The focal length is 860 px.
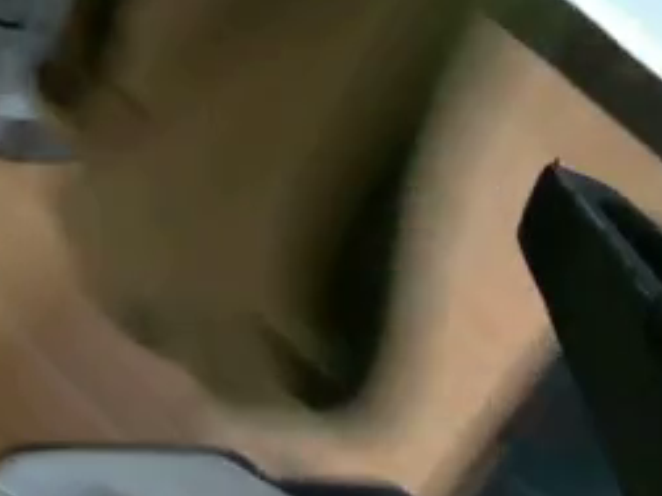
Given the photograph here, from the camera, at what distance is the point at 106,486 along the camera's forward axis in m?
0.53

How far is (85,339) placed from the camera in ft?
2.75

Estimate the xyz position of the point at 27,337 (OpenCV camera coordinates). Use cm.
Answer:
(-29.5, 8.8, 81.4)

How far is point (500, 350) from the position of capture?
40.10 inches

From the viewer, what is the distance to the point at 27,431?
0.77m

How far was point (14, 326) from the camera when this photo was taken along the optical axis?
81.3cm

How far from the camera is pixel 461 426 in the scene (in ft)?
3.14

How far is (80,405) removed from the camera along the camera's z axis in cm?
80.2

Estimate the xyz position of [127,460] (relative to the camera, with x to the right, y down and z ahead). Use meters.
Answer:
(-0.131, 0.138, 0.550)

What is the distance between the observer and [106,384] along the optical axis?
2.698 feet

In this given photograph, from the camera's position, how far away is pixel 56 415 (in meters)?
0.79
